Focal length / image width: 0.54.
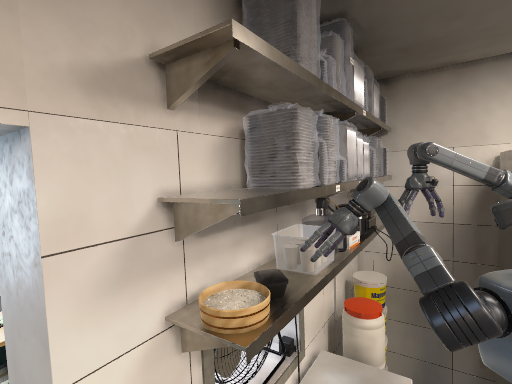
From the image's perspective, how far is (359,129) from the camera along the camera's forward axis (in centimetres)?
236.4

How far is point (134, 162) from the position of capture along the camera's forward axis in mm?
762

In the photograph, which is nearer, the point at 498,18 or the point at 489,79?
the point at 498,18

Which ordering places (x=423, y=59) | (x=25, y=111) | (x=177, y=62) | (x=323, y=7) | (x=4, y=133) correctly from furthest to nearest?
(x=423, y=59), (x=323, y=7), (x=177, y=62), (x=4, y=133), (x=25, y=111)

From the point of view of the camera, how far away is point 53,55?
60.6 centimetres

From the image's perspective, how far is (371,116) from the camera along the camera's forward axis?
70.46 inches

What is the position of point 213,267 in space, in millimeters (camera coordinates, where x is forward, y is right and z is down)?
(1021, -153, 272)

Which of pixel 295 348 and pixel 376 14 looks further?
pixel 295 348

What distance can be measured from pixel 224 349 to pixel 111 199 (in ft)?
2.653

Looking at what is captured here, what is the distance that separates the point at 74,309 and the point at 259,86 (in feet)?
2.988

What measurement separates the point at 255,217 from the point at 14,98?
0.886m

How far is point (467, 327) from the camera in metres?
0.506

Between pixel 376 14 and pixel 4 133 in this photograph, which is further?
pixel 376 14

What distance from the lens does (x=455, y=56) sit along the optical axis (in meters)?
2.011

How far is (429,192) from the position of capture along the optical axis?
119.6 cm

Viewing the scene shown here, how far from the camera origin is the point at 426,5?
1.362 meters

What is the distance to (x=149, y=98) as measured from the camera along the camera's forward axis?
2.629 feet

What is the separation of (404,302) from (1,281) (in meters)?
2.717

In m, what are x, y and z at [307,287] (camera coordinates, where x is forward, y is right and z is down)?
(1.016, 0.184, 0.342)

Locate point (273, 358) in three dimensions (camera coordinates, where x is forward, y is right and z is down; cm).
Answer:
(156.9, 9.7, 92.1)

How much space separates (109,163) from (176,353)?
0.611 metres

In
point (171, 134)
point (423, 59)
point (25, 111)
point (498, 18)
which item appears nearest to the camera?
point (25, 111)

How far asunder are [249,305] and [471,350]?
2.418 metres
